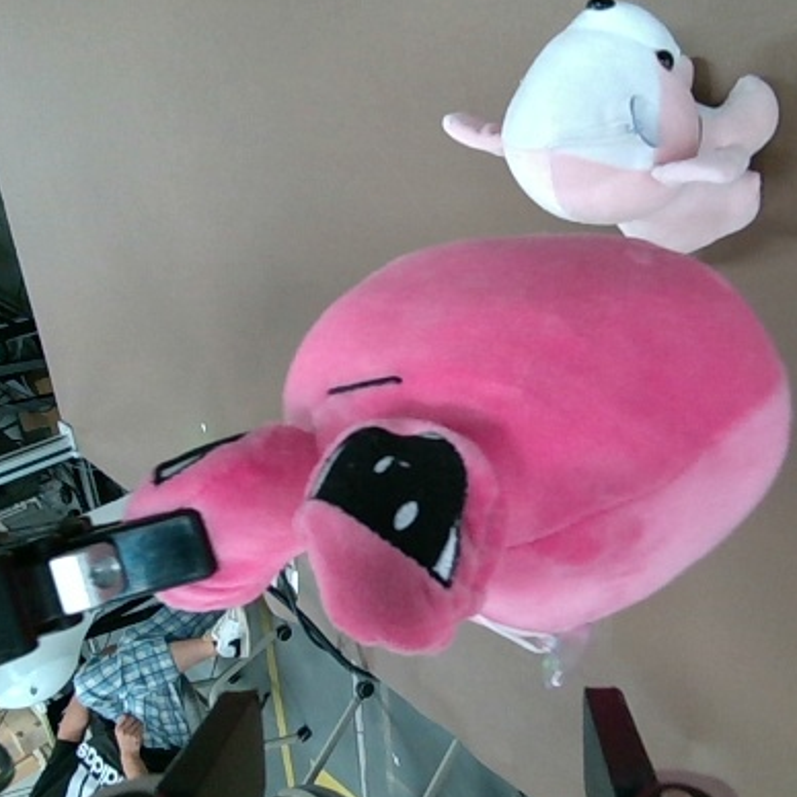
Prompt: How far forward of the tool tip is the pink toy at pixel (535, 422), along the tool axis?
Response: 42 millimeters.

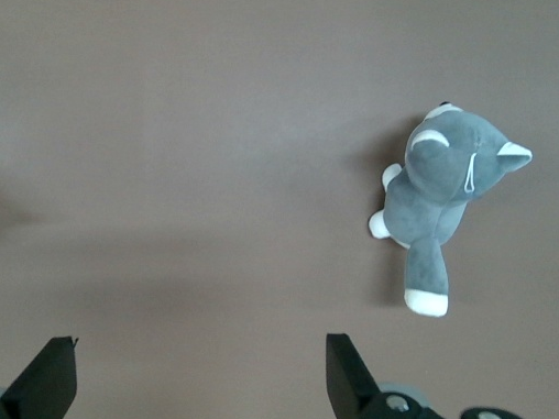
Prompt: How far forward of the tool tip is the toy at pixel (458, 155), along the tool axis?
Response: 336 millimeters.

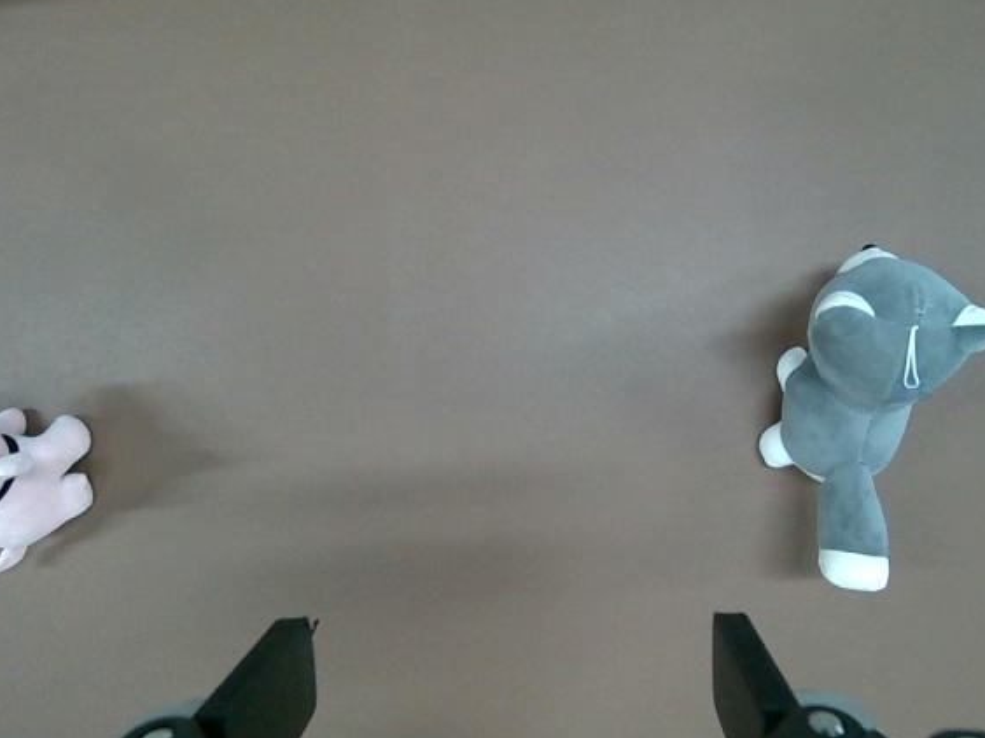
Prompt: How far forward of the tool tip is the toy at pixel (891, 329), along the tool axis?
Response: 330 millimeters.

